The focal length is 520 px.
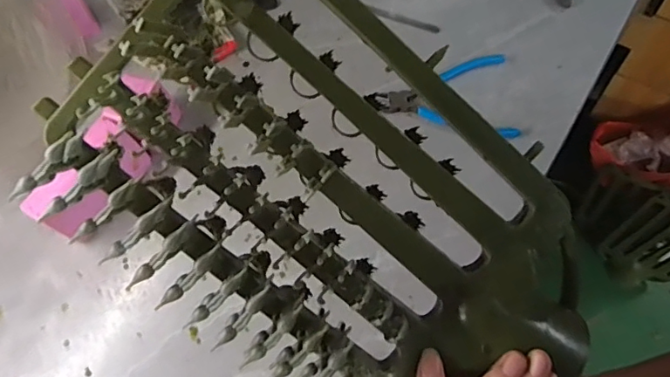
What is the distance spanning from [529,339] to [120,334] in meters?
0.360

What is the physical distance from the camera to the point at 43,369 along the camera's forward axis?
0.488 metres

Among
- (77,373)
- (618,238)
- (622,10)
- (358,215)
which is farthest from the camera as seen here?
(618,238)

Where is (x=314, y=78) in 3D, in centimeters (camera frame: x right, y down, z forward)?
(-1.1, -6.4, 30.0)

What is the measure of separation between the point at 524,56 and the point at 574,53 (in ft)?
0.179

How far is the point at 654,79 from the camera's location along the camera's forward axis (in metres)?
0.876

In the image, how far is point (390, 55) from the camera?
30.1 cm

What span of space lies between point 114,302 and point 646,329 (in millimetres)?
1177

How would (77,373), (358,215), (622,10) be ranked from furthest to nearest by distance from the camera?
1. (622,10)
2. (77,373)
3. (358,215)

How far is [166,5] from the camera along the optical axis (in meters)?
0.282

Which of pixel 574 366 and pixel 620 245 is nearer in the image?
pixel 574 366

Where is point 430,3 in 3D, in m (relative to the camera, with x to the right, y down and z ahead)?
(0.114, -0.220, 0.603)

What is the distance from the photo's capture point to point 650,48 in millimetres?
834

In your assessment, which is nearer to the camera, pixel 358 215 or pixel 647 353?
pixel 358 215

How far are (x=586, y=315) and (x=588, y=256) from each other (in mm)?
144

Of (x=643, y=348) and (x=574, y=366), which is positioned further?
(x=643, y=348)

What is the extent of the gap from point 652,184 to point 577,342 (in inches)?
27.98

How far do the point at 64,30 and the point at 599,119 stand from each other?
0.925 metres

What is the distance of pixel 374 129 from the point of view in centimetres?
30.6

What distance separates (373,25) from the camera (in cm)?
29.6

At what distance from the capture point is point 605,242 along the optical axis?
114.8cm

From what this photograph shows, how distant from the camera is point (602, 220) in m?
1.169

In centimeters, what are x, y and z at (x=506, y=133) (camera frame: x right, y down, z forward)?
(17.4, -5.7, 51.7)
